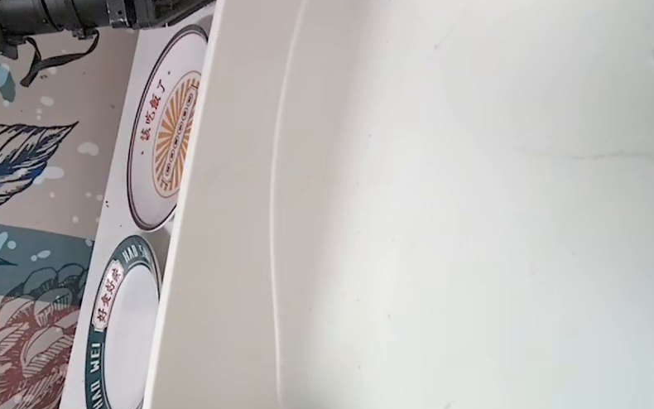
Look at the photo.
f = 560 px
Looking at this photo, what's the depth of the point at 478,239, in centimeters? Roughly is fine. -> 23 cm.
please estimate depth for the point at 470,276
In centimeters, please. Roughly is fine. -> 23 cm.
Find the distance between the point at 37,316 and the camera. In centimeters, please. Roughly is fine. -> 70 cm.
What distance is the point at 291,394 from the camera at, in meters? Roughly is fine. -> 0.28 m.
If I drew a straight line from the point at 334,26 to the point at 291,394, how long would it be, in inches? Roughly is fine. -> 7 in.
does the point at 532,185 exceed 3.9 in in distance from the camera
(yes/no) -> Yes.
